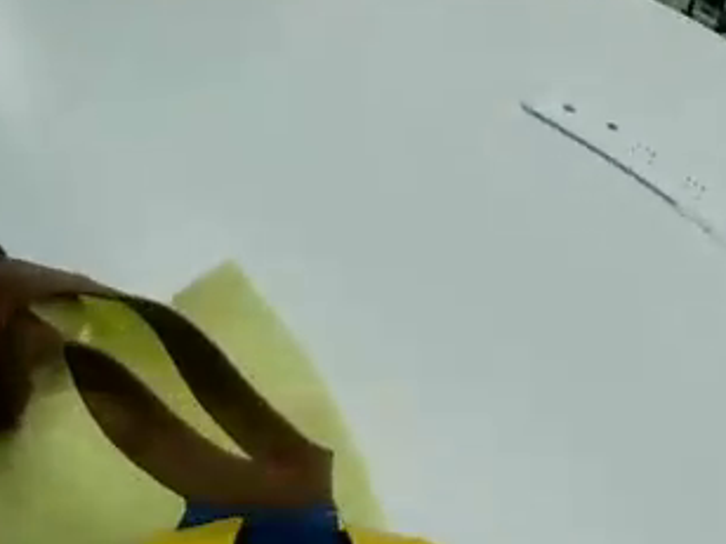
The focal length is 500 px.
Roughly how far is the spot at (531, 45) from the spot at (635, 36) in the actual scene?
About 0.197 m
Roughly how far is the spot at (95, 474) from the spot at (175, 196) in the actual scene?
About 0.165 m
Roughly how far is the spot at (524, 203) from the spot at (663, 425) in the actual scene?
About 0.133 m
